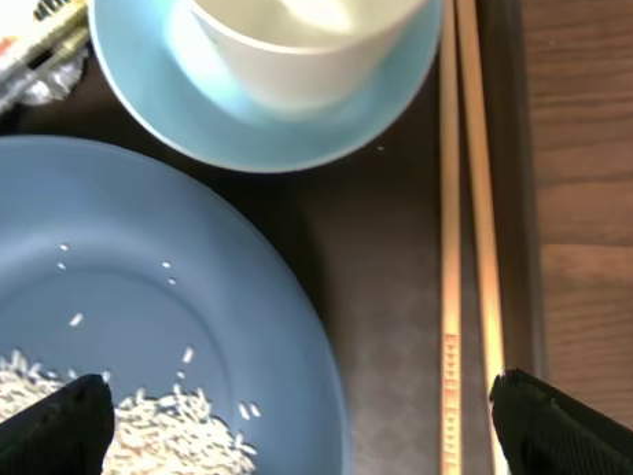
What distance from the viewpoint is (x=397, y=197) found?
0.193 m

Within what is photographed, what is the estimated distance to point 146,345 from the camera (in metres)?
0.181

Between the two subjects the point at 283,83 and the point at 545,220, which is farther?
the point at 545,220

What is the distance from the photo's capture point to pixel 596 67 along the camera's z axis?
20.6 cm

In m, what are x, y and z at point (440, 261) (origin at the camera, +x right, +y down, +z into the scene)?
(0.052, 0.010, 0.191)

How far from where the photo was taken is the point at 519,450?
87 millimetres

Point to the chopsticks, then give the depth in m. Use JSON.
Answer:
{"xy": [449, 267], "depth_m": 0.187}

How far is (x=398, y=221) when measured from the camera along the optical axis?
0.631 ft

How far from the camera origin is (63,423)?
0.247ft

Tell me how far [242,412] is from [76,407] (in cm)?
11.0

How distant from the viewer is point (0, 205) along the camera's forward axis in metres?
0.159

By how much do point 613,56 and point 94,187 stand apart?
0.230m

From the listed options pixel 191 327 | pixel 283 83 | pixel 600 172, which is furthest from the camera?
pixel 600 172

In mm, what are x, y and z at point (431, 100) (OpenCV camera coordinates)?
(50, -60, 197)

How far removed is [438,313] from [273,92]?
0.368ft

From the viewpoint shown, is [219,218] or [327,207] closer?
[219,218]

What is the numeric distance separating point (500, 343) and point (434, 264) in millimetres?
42

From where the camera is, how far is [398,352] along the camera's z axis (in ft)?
0.617
